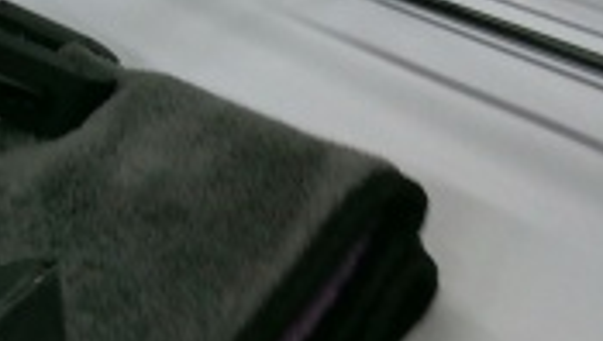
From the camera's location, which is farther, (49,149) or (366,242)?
(49,149)

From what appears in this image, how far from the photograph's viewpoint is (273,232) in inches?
6.37

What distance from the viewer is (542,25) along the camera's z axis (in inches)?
9.01

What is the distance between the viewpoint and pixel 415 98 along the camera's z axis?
8.75 inches

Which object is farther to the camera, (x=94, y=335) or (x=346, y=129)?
(x=346, y=129)

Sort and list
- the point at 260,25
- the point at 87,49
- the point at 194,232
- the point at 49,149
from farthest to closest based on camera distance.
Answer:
the point at 260,25
the point at 87,49
the point at 49,149
the point at 194,232

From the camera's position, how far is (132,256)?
0.579ft

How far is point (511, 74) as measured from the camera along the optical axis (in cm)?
21.9

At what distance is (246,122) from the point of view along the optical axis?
19.3cm

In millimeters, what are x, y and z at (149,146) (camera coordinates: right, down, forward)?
(-40, -6, 200)

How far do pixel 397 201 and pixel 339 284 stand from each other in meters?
0.02

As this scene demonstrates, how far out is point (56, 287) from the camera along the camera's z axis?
0.09 metres

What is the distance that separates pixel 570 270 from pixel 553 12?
9.4 cm

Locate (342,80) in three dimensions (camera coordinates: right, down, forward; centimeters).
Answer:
(1.3, -2.7, 23.5)

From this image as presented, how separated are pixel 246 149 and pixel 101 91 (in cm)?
6.1

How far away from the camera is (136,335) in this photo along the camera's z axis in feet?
0.53

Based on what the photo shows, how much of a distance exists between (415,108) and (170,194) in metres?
0.08

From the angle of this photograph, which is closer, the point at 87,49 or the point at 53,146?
the point at 53,146

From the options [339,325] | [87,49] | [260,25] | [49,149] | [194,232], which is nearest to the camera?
[339,325]

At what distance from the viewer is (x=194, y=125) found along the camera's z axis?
19.9cm

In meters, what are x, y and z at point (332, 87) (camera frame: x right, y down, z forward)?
(0.010, -0.025, 0.234)

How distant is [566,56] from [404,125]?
0.167 ft

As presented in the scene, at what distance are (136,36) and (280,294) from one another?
6.32 inches
